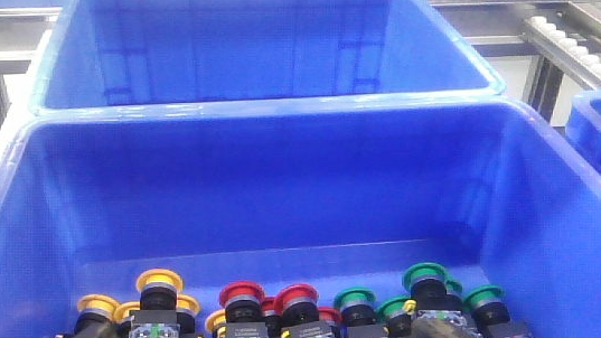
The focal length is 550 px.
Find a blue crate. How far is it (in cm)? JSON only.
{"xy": [127, 48], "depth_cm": 72.4}
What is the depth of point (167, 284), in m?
0.445
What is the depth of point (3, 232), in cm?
35.9
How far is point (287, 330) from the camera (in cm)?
42.4
